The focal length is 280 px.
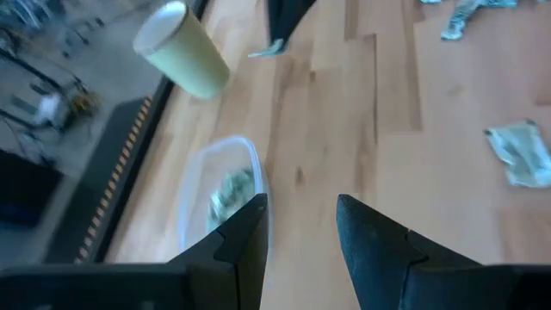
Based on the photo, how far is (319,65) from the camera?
379 millimetres

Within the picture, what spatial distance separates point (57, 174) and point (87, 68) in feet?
4.910

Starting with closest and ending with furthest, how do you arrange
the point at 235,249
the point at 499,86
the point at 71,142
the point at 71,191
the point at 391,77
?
the point at 235,249, the point at 499,86, the point at 391,77, the point at 71,191, the point at 71,142

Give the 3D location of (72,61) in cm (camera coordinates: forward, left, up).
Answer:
(345.7, 257.2, 120.3)

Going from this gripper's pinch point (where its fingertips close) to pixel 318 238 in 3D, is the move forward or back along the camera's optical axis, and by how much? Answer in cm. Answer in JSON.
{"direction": "forward", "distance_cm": 16.0}

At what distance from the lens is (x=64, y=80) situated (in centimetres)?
293.9

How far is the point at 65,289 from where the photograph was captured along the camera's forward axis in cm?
3.6

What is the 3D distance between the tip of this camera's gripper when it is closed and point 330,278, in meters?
0.169

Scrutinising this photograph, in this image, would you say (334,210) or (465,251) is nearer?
(465,251)

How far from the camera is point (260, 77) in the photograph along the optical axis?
16.56 inches

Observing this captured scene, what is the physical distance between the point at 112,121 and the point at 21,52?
6.039 feet

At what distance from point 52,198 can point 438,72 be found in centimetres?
276.7

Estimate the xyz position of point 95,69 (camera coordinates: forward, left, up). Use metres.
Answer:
(3.051, 2.010, 0.975)

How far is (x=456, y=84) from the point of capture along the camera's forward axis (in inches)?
11.03

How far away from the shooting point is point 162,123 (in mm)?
479

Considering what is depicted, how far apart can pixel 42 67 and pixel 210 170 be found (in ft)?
12.781

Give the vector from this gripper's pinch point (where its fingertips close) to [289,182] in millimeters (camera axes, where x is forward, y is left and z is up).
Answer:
(204, -3, -9)

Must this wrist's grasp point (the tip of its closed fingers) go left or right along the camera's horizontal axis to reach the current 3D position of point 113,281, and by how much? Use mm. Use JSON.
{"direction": "left", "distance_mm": 31}

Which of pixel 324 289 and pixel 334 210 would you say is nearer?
pixel 324 289

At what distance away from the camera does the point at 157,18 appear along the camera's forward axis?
393 mm

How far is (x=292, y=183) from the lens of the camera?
311 mm

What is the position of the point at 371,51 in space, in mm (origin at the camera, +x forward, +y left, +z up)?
(350, -118, 134)

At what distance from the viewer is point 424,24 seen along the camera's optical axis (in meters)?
0.333

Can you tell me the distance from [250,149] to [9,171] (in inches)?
100.90

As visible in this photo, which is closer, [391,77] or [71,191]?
[391,77]

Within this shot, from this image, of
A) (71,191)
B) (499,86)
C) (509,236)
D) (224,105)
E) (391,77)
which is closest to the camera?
(509,236)

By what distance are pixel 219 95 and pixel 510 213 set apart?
1.269 feet
